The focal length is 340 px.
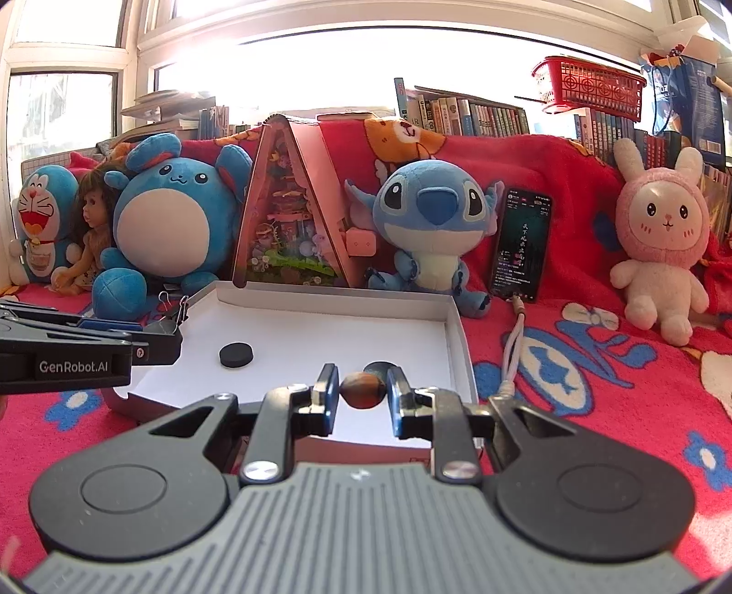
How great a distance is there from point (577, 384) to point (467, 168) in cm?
34.4

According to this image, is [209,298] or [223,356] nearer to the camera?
[223,356]

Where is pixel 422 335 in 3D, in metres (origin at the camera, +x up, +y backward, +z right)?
(-0.047, -0.368, 0.065)

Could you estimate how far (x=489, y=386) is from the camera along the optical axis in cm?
28.7

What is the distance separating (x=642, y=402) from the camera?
23.7 cm

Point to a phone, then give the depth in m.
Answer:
(522,245), 0.466 m

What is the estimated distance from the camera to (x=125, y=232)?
1.293 ft

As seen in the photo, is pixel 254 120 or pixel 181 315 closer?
pixel 181 315

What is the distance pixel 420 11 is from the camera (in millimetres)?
532

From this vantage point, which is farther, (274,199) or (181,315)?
(274,199)

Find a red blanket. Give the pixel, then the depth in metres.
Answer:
(595,393), 0.262 metres

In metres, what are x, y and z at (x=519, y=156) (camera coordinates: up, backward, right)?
(0.211, -0.461, 0.245)

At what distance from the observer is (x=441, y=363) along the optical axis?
0.321 m

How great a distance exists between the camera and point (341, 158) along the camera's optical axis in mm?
492

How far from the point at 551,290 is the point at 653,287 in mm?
166

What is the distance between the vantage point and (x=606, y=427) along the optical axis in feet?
0.726

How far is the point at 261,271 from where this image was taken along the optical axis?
0.467 meters

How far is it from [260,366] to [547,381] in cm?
27.8

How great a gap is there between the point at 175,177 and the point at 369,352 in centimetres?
35.8
